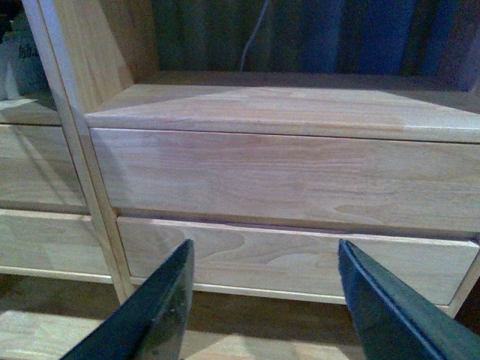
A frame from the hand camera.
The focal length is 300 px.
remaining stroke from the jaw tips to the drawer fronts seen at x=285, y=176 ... 27.0 cm.
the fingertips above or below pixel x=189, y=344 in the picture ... Above.
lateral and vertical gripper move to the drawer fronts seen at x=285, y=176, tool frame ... Right 5.0 cm / down 12.0 cm.
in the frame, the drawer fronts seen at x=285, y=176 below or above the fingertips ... Above.
